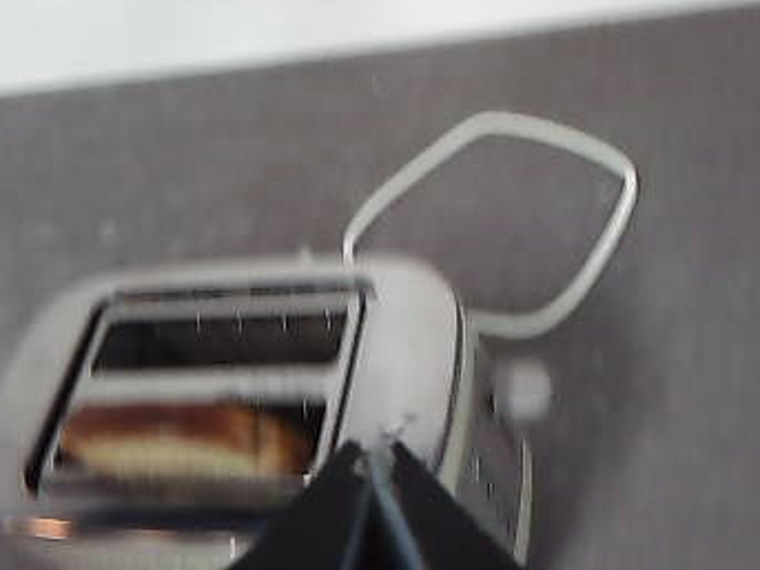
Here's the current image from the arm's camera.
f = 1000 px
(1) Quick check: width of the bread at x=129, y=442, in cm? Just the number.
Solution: 3.5
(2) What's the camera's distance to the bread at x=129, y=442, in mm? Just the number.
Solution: 476
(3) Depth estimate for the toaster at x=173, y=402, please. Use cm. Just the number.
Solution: 48.0
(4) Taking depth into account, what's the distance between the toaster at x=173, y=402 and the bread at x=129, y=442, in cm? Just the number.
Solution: 2.8
